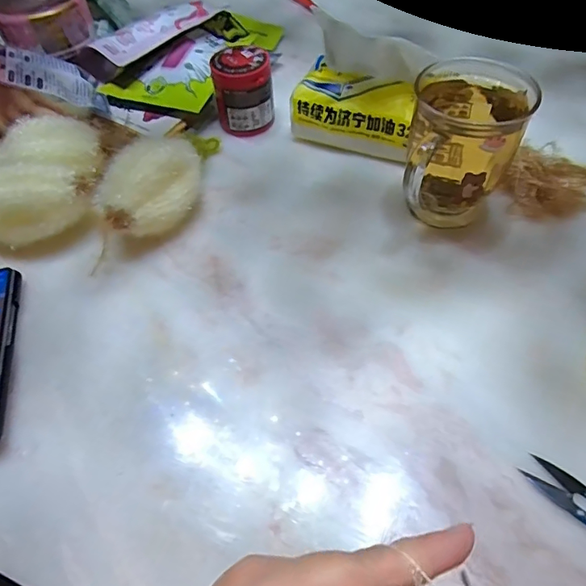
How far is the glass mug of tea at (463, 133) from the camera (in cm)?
41.9
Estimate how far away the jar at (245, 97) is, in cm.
52.1
